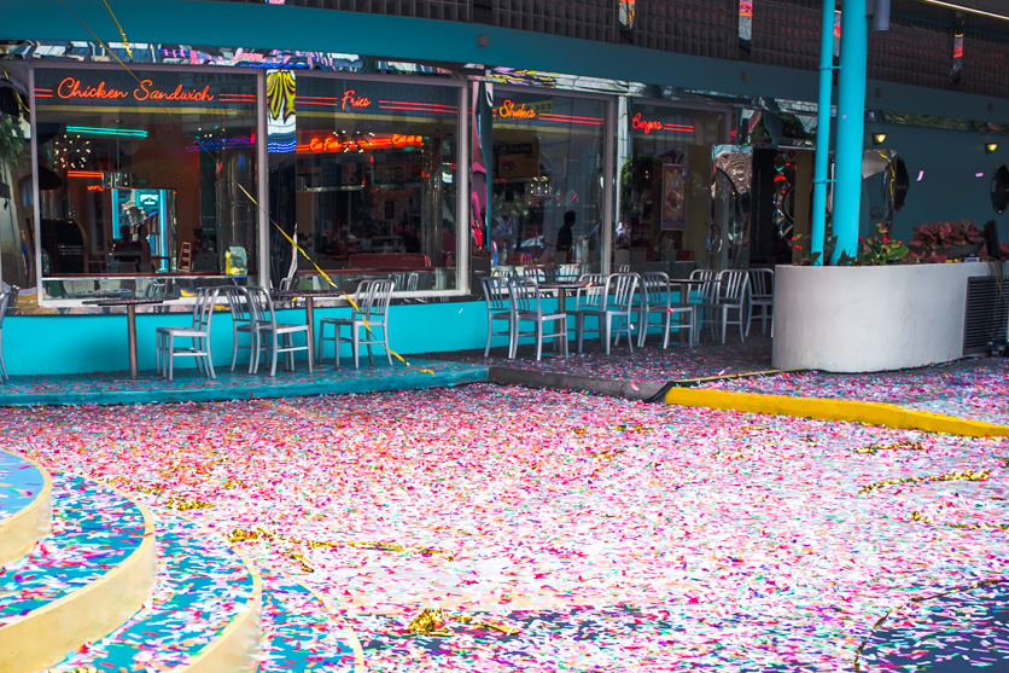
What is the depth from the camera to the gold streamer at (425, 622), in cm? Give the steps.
Opposite edges: (406, 627), (449, 628)
Real span across the line of sight ~ 15.7 cm
Span in the image = sqrt((449 - 406)**2 + (628 - 627)**2) = 43 px
Focal length ~ 1200 px
Depth = focal length * real span / span in the image = 1200 * 15.7 / 43 = 438.1 cm
